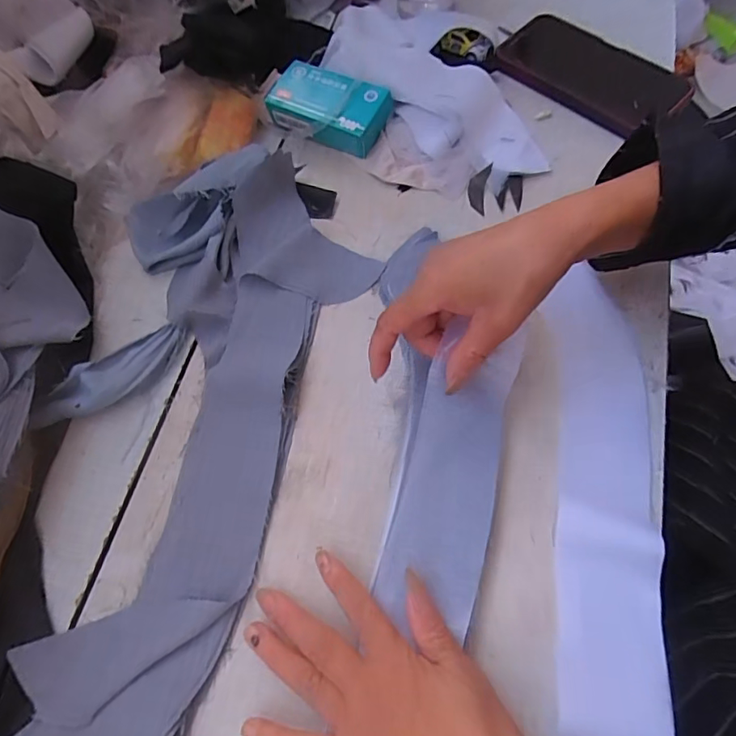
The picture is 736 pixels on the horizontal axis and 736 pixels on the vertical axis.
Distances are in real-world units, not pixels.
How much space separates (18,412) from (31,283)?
0.341 feet

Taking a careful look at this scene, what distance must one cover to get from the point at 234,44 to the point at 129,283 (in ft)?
0.77

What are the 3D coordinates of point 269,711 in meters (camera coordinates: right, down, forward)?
(-0.057, 0.197, 0.296)

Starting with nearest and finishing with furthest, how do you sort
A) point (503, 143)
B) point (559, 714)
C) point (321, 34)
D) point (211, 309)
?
point (559, 714), point (211, 309), point (503, 143), point (321, 34)

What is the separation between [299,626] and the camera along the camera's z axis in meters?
0.29

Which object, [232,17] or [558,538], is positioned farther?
[232,17]

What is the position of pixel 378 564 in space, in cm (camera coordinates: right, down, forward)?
(0.6, 11.7, 30.7)

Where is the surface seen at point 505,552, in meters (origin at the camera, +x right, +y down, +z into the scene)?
(0.085, 0.115, 0.321)

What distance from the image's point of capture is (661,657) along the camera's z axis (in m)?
0.29

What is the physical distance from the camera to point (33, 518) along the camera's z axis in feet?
1.12

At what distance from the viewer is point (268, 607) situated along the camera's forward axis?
0.31 metres

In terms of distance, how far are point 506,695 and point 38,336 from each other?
14.75 inches

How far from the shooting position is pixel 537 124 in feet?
1.48

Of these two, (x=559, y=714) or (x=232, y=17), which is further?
(x=232, y=17)

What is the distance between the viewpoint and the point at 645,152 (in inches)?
12.76

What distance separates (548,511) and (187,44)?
1.529ft

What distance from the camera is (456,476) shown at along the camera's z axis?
31.7 cm

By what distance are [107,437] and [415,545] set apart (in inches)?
9.09

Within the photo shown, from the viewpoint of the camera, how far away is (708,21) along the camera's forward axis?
1.05 meters

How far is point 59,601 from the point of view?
1.057 ft

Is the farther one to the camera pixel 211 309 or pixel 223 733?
pixel 211 309

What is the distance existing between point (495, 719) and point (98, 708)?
0.22 m

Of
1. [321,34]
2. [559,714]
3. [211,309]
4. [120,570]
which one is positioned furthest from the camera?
[321,34]
